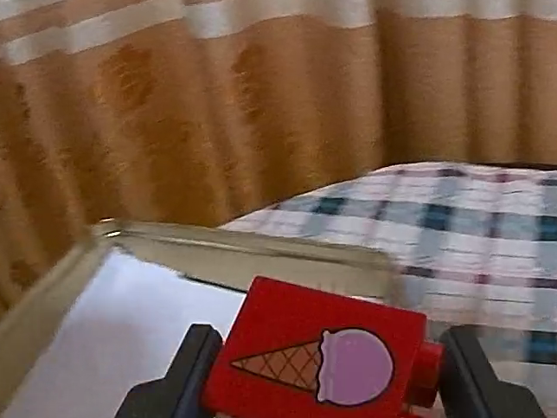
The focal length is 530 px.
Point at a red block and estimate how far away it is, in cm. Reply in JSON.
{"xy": [323, 370], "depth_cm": 9.8}
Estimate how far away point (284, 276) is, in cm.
31.0
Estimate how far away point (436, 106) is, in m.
0.48
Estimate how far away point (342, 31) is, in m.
0.46
